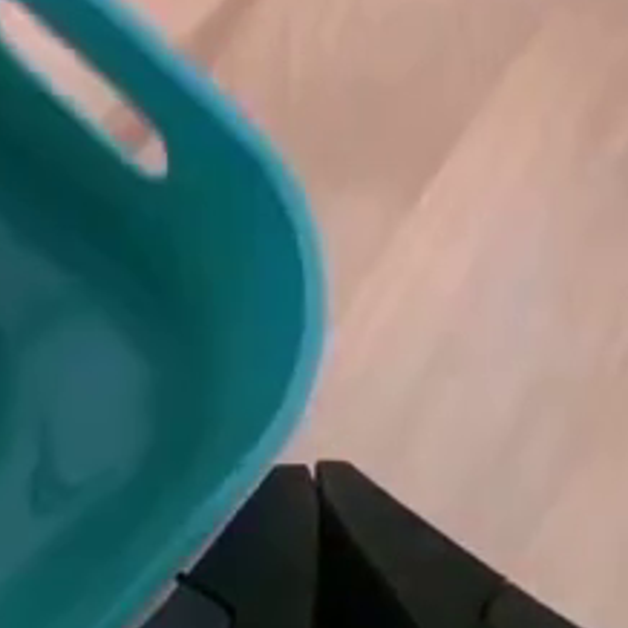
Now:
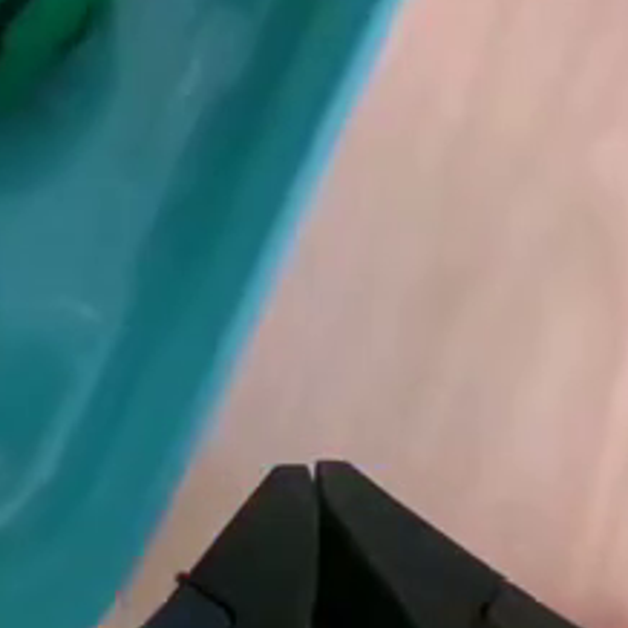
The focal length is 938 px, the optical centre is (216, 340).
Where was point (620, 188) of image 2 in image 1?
out of view
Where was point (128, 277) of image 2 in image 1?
out of view
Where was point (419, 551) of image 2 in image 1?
on the gripper
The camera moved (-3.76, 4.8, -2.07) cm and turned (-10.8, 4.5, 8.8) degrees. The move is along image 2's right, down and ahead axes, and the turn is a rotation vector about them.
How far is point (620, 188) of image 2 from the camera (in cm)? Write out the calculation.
Same point in image 1: out of view, so can't triangulate
Depth by eye: about 17.9 cm
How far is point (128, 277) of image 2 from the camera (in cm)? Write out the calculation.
Same point in image 1: out of view, so can't triangulate
Depth by eye: about 16.2 cm
